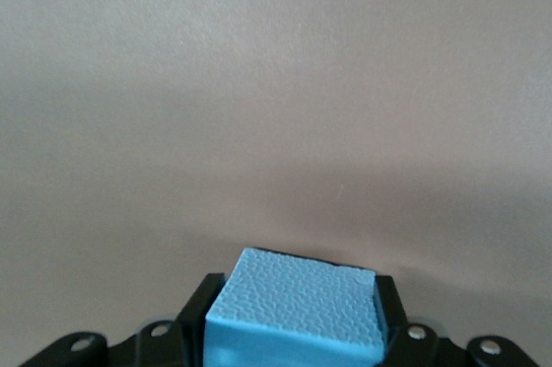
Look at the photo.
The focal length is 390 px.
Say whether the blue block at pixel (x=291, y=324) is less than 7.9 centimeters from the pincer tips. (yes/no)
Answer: Yes.
